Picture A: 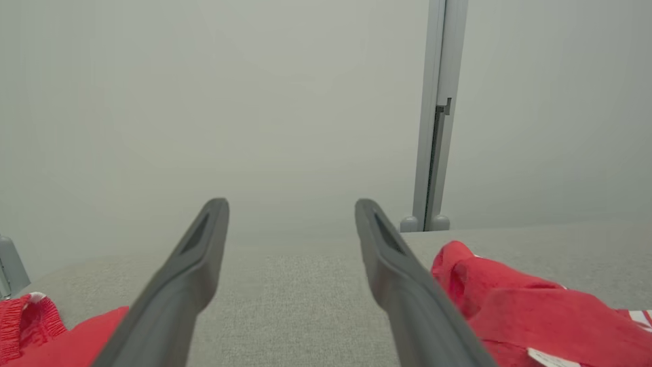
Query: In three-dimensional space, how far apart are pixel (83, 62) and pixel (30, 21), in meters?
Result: Around 0.12 metres, point to point.
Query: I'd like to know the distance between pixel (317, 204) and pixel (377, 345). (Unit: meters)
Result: It comes to 0.47 metres.
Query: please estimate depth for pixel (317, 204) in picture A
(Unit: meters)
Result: That's 0.74 metres.
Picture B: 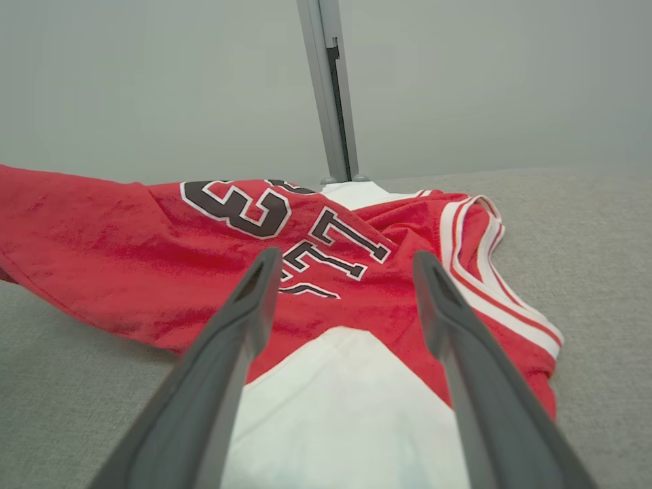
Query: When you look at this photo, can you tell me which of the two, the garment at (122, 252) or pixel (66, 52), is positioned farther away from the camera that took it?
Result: Looks like pixel (66, 52).
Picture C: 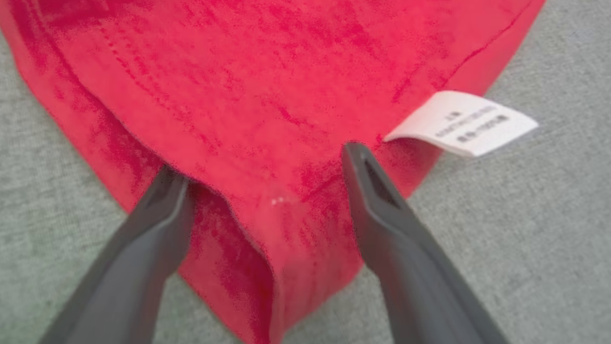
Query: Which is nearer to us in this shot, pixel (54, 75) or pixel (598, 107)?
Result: It's pixel (54, 75).
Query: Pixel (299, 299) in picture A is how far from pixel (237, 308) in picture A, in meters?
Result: They're about 0.06 metres apart.
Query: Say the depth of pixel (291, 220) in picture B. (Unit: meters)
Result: Pixel (291, 220) in picture B sits about 0.25 metres away.
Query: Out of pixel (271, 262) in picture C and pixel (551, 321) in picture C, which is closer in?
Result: Pixel (271, 262) in picture C is closer.
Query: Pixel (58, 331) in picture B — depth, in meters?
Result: Roughly 0.26 metres.
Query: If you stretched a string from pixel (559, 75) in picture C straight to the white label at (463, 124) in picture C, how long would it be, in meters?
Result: Estimated: 0.09 metres.
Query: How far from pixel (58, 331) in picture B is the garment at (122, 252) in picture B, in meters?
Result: Just about 0.10 metres.
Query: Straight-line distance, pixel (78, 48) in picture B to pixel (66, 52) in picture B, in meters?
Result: About 0.03 metres.
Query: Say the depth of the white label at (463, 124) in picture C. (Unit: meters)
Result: The white label at (463, 124) in picture C sits about 0.10 metres away.
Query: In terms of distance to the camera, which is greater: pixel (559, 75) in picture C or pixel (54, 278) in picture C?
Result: I think pixel (559, 75) in picture C.
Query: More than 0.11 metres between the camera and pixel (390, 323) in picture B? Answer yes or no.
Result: Yes.
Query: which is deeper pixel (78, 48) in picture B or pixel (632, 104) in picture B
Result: Pixel (78, 48) in picture B, I'd say.
